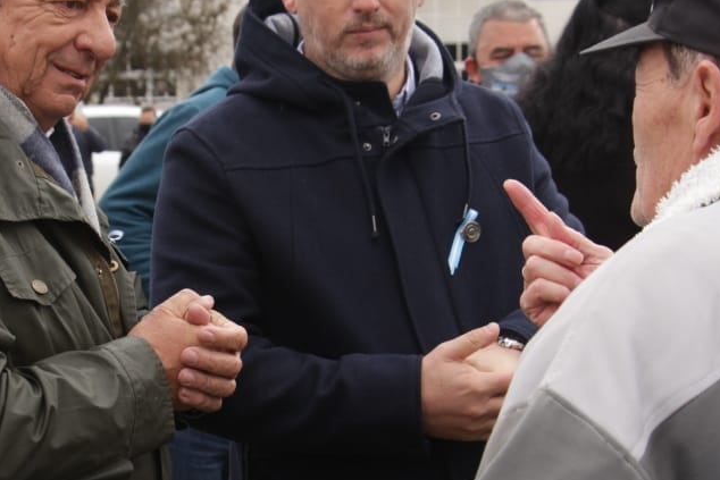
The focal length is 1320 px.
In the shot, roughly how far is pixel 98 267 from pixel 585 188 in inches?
73.1

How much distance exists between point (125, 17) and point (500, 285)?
22397 mm

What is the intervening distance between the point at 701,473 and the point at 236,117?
1700 millimetres

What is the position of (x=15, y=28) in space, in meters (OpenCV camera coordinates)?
(-0.72, -0.44, 2.70)

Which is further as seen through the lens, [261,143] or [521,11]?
[521,11]

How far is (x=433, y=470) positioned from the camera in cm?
289

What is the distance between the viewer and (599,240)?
4056 millimetres

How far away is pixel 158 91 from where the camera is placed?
25.8 m

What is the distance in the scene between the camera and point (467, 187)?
10.0ft

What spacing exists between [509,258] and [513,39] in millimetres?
3157

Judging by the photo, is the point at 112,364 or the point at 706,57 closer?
the point at 706,57

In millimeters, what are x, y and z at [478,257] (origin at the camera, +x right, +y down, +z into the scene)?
(266, 37, 3033)

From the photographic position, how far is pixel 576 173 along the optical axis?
13.3ft

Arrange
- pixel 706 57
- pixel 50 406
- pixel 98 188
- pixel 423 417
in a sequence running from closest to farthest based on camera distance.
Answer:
pixel 706 57, pixel 50 406, pixel 423 417, pixel 98 188

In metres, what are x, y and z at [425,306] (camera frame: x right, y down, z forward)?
(0.14, 0.15, 2.92)

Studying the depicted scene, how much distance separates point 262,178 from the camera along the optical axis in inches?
115

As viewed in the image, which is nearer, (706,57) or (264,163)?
(706,57)

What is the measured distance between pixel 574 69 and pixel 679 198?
2316mm

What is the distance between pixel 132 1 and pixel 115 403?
23940 mm

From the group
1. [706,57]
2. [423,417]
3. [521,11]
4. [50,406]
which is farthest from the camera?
[521,11]

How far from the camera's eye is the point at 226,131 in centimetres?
298

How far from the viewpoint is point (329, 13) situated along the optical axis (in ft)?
10.1

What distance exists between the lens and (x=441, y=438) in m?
2.83
